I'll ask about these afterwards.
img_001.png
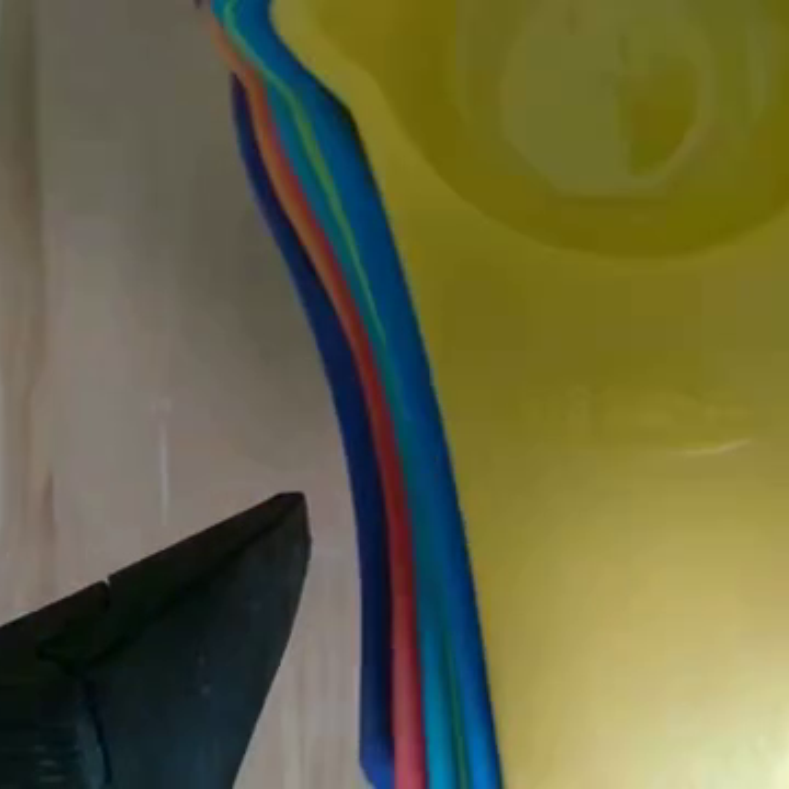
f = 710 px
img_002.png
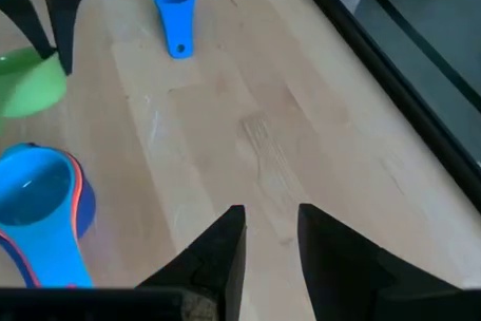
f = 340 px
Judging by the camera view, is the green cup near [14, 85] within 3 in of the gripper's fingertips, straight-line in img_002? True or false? false
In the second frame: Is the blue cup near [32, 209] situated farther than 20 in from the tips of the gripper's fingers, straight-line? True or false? false
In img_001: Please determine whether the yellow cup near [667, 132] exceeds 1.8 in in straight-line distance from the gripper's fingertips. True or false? true
